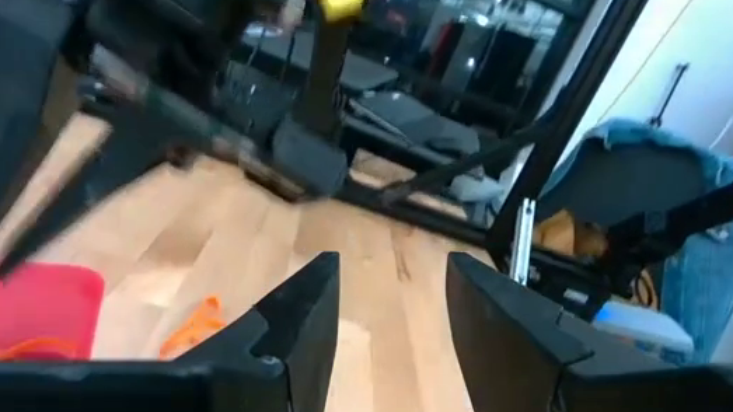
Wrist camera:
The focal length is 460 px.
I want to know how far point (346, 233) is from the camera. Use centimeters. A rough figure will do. I'd say 65 cm.
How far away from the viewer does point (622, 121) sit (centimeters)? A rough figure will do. Close to 121 cm.
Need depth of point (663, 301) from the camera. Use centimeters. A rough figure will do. The camera is 110 cm from point (663, 301).
